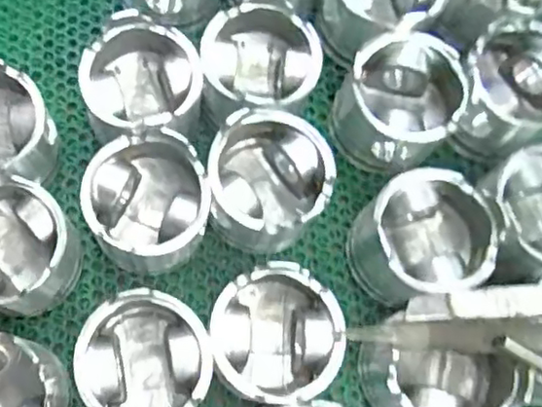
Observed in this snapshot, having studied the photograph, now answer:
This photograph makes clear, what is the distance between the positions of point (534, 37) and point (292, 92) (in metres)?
0.197

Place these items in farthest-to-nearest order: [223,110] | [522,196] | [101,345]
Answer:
1. [522,196]
2. [223,110]
3. [101,345]

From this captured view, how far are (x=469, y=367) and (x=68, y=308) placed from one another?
0.310 m

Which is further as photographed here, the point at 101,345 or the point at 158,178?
the point at 158,178

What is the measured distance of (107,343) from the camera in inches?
17.21

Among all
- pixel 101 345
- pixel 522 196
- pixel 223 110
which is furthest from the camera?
pixel 522 196

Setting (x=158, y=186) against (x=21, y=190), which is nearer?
(x=21, y=190)

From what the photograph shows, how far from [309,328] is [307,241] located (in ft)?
0.336

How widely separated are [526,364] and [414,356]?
0.292 ft

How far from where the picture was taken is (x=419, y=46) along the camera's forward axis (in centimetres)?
51.7

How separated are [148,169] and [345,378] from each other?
8.92 inches

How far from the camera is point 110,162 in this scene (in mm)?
458

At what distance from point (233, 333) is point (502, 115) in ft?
0.866

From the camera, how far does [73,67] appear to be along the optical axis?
0.549 meters

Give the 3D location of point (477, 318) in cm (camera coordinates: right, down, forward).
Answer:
(13.7, 7.8, 44.5)

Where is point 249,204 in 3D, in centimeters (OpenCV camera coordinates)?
(-1.6, 0.1, 46.6)

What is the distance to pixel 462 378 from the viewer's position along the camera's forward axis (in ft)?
1.609

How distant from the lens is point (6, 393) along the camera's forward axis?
453 millimetres

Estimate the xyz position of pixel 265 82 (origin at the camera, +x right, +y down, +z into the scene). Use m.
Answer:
(-0.006, -0.104, 0.552)

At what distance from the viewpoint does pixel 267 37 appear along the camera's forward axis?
0.536 metres

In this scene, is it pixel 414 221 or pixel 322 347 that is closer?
pixel 322 347

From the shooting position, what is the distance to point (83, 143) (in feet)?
1.749

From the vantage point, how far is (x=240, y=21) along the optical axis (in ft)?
1.748
